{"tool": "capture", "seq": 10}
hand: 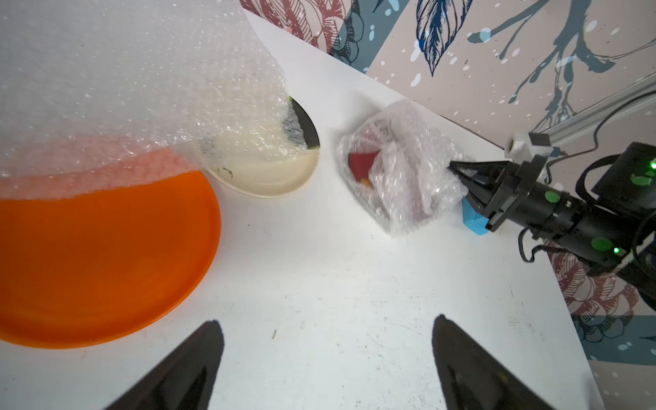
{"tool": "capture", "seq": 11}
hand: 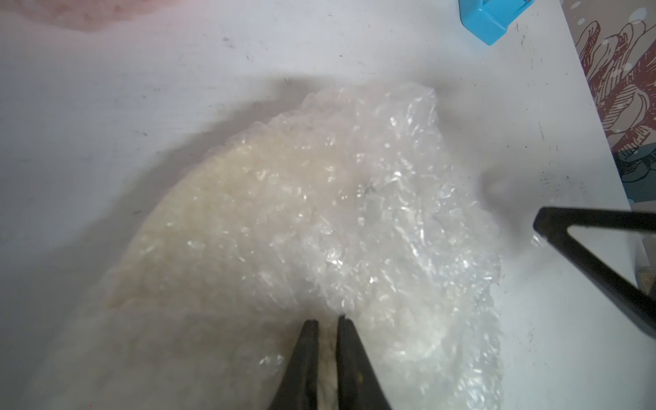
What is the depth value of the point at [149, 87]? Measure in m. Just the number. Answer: 0.090
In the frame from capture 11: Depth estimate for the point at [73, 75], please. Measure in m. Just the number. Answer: 0.081
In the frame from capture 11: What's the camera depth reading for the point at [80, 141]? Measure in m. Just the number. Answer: 0.079
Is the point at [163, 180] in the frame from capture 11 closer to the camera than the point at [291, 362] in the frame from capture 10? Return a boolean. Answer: True
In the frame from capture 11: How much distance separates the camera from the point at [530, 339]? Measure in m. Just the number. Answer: 0.177
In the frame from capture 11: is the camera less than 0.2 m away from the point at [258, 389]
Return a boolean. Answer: True
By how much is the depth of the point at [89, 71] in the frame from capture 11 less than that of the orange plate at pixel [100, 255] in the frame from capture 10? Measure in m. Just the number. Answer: 0.090
